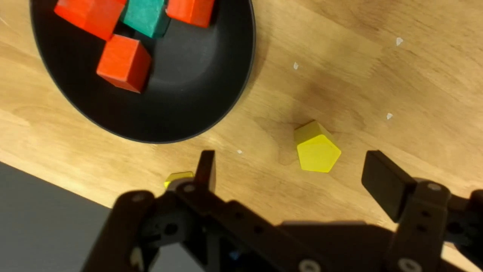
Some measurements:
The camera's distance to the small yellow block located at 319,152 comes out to 24.9 cm.
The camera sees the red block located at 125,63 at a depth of 23.3 cm.
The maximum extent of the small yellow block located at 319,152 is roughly 5.0 cm.
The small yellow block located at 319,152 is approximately 3.4 cm in width.
